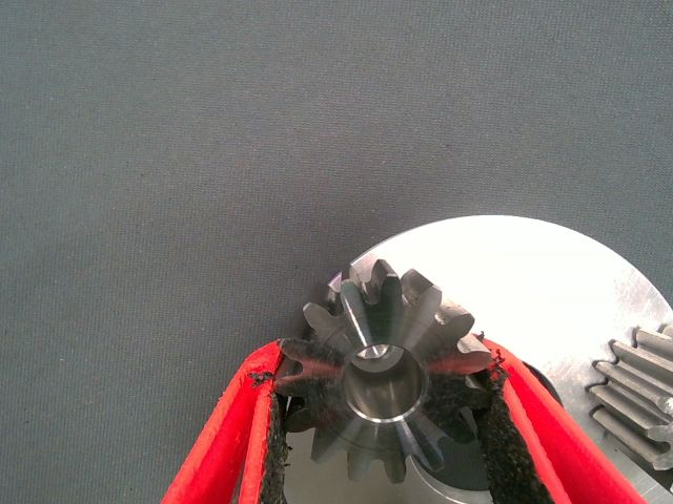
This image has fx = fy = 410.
How much distance lies between the round steel plate at (526, 284) and the steel disc at (548, 295), point to point?
=> 8 mm.
What distance separates the round steel plate at (526, 284) from the camera?
a. 45 mm b. 124 mm c. 75 mm d. 206 mm
=> b.
i need the depth for the steel disc at (548, 295)
a. 125 mm b. 86 mm
=> a.
how far away is the spot at (73, 121) from the spot at (48, 244)
a. 9 mm b. 91 mm c. 42 mm d. 20 mm
=> c.
how far is the spot at (629, 439) from the spot at (224, 299) in real life
a. 46 mm b. 76 mm c. 209 mm d. 126 mm
=> d.
Relative to the camera, is the spot at (48, 110) nearer than the spot at (629, 439)?
a. Yes b. No
=> b.
Need depth of the spot at (330, 96) from the camera.
a. 130 mm b. 207 mm
=> a.
Kindly provide the distance between the spot at (330, 96) and the spot at (189, 293).
a. 132 mm b. 80 mm c. 358 mm d. 217 mm
=> b.
